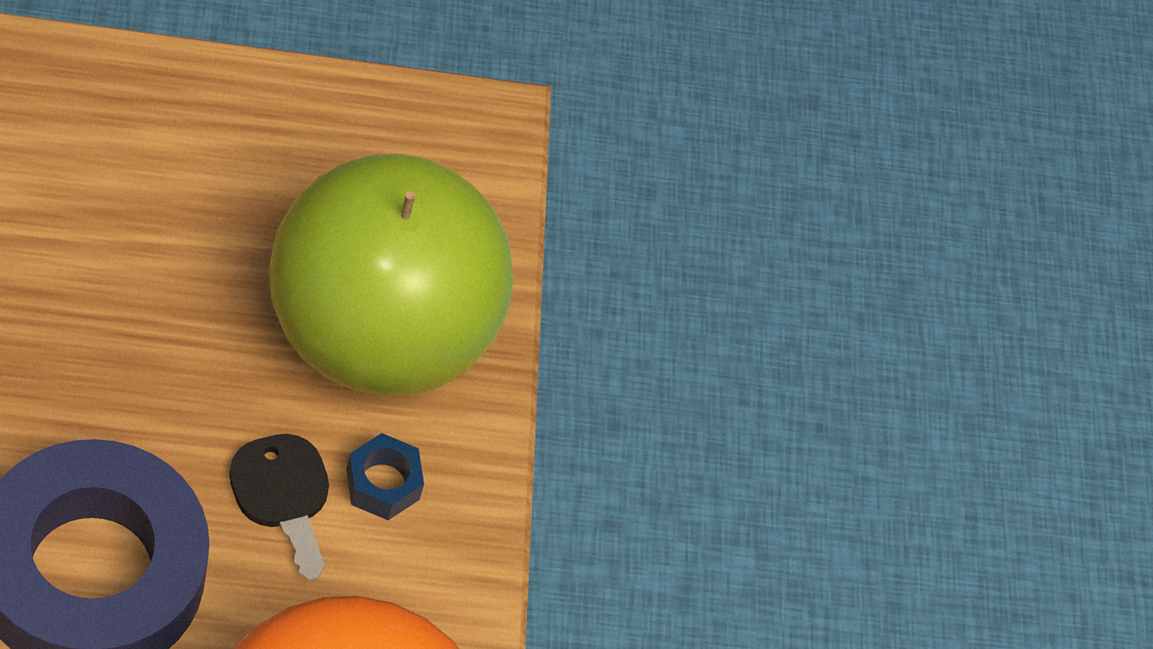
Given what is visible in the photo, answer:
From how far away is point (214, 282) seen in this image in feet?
2.492

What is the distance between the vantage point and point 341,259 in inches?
27.72

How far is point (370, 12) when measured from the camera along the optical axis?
1.912 m

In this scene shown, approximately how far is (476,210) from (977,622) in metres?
1.099

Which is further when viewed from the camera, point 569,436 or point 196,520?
point 569,436

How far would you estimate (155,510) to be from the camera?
70.0 cm

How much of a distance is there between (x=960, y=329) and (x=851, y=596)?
9.13 inches

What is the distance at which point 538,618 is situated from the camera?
1.698 meters

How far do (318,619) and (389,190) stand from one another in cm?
12.7

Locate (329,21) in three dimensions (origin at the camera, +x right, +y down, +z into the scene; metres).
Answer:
(-0.178, -0.217, 1.901)

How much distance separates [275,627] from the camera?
25.55 inches

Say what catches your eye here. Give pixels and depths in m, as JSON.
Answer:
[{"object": "key", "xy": [283, 492], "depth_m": 0.727}, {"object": "nut", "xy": [391, 457], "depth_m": 0.736}]

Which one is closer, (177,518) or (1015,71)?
(177,518)

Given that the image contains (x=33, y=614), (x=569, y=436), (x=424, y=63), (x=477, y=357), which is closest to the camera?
(x=33, y=614)

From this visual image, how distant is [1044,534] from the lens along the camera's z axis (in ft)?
5.895

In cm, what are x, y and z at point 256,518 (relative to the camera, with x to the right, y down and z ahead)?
(-8.7, 5.3, 72.2)

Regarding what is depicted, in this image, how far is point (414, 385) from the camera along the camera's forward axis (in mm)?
722

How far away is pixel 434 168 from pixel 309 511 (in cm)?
10.0
